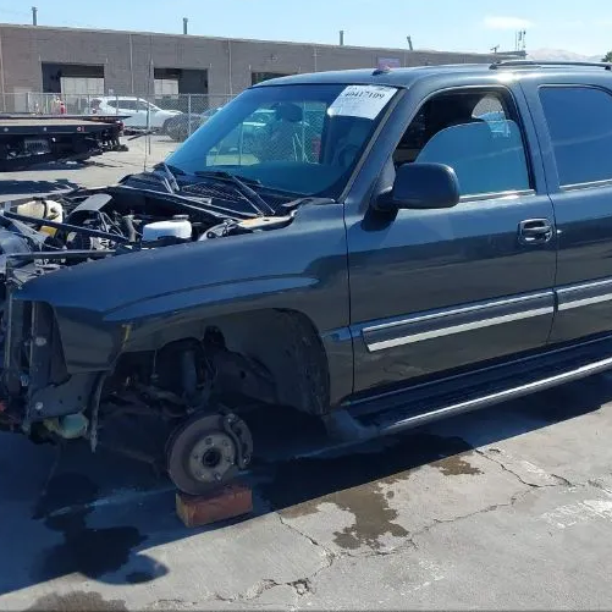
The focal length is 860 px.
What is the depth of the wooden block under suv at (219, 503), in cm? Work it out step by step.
Edge pixels: (176, 511), (253, 500)
Physical size ≈ 34.8 cm
Size in the image = √((253 − 176)² + (511 − 500)²) = 78 px
Distance from the camera = focal length × physical size / size in the image = 860 × 34.8 / 78 = 383.7 cm
